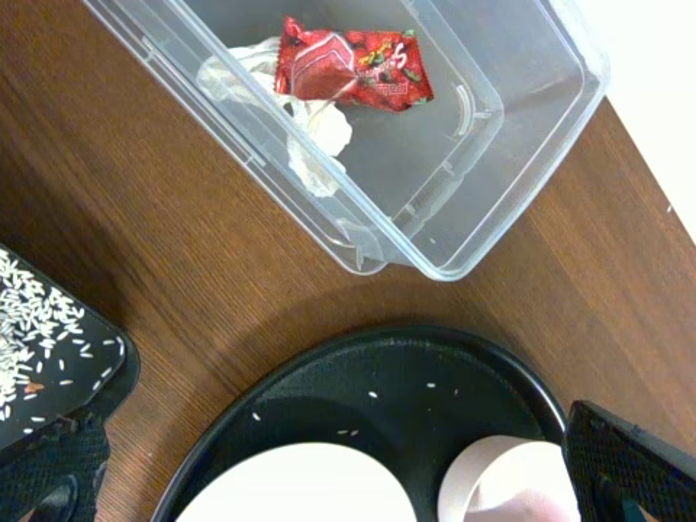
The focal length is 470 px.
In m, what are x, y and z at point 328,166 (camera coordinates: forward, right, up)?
(0.225, -0.009, 0.045)

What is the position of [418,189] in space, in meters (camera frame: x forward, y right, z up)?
(0.360, 0.053, 0.055)

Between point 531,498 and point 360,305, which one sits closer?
point 360,305

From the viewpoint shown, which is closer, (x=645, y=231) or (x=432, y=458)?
(x=432, y=458)

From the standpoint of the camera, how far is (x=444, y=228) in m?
0.303

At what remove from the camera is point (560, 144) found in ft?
0.916

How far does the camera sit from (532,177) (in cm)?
27.7

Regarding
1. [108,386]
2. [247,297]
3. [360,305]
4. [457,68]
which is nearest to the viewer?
[108,386]

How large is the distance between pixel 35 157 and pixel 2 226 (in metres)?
0.043

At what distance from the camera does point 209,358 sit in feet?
0.996

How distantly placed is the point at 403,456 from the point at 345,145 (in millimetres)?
235

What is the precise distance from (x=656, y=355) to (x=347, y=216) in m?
0.366

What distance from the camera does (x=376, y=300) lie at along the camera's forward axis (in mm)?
350

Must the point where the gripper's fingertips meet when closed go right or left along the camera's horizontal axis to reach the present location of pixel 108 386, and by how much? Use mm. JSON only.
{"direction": "left", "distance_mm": 139}

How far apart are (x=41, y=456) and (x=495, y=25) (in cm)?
35.5

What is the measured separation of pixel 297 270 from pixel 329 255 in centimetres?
2.6

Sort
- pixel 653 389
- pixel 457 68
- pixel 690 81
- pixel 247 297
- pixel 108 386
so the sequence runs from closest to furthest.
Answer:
pixel 108 386, pixel 247 297, pixel 457 68, pixel 690 81, pixel 653 389

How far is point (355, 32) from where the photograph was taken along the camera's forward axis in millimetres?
321

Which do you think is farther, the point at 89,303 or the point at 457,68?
the point at 457,68

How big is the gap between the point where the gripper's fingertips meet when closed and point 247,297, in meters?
0.227

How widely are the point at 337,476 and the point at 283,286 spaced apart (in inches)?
5.45

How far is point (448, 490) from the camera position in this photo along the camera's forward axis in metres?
0.358

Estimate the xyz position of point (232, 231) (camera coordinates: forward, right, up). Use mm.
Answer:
(309, -76, 20)

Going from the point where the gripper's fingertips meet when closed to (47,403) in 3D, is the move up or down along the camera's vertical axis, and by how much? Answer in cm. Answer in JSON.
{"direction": "down", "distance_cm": 4.8}

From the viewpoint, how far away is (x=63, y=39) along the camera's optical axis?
269 mm

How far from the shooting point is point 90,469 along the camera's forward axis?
0.292 feet

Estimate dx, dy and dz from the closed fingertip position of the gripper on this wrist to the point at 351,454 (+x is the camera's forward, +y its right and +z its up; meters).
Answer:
(0.233, 0.005, -0.101)
